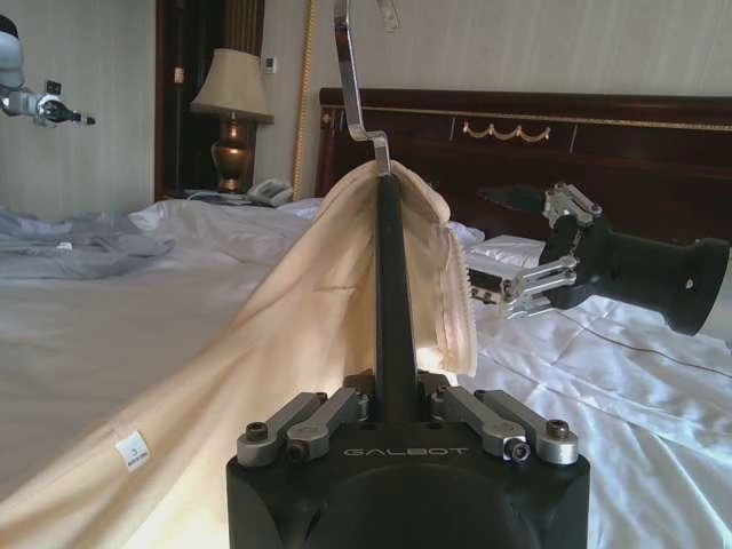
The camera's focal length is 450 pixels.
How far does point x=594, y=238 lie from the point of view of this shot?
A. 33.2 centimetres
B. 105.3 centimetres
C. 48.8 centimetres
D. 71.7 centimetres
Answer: A
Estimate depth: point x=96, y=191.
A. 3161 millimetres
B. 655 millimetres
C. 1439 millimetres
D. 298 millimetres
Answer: A
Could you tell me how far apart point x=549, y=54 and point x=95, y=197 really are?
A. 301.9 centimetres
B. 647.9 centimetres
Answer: A
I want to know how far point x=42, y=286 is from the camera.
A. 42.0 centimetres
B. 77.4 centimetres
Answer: B
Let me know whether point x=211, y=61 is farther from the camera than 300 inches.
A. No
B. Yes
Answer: A
